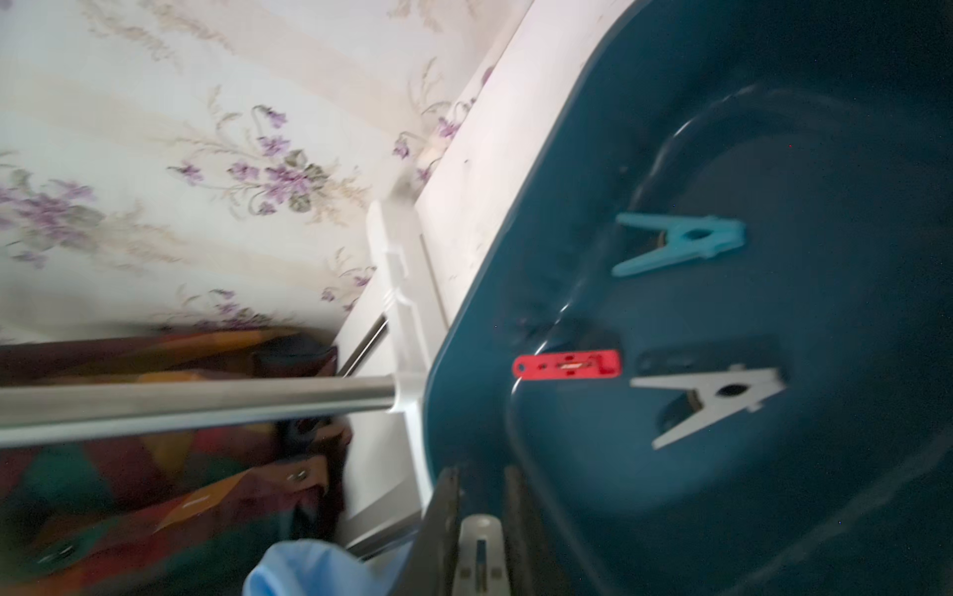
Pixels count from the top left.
Which is nearer to the fingers' tips: the dark blue tray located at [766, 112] or the teal clothespin located at [696, 237]? Answer: The teal clothespin
Sideways move to line up with the red clothespin located at [564, 365], please. Give it in m. Answer: 0.044 m to the right
Measured only along the gripper's pointing direction, how far away from the fingertips is the red clothespin located at [564, 365], in m? Answer: ~0.084 m
